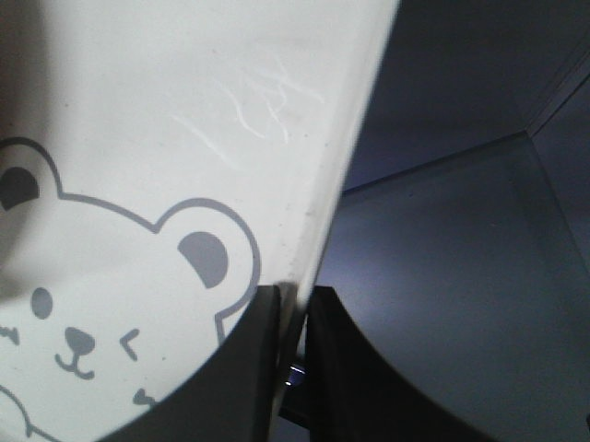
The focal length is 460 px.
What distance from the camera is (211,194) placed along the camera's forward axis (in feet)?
0.48

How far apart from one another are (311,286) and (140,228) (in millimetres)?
72

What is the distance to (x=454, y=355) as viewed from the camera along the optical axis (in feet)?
3.03

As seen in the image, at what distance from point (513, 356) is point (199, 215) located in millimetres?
950

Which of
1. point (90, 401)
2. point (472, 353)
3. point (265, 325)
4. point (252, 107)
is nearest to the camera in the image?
point (265, 325)

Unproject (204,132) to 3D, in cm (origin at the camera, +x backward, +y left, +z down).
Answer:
(-14.7, 3.0, -2.4)

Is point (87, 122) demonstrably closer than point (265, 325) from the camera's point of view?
No

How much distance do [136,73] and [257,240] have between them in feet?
0.22

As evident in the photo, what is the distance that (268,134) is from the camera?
14.1 cm

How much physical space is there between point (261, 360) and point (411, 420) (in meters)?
0.03

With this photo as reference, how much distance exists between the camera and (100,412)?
0.16 metres

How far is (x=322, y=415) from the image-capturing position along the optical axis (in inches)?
2.51

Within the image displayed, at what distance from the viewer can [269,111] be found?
0.14 m

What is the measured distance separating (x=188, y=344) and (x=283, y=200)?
0.190ft

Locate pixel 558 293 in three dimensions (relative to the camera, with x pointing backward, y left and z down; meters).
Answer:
(-0.919, -0.520, 0.176)

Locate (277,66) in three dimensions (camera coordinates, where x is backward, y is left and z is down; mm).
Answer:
(-138, 6, -42)

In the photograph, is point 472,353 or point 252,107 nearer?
point 252,107

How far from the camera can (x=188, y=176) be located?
0.15 meters

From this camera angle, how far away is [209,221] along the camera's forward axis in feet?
0.48

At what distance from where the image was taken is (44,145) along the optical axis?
0.16 m

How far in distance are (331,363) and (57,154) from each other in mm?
128

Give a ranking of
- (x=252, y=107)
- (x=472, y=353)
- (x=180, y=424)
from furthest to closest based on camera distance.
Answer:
1. (x=472, y=353)
2. (x=252, y=107)
3. (x=180, y=424)

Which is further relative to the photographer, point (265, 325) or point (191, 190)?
point (191, 190)
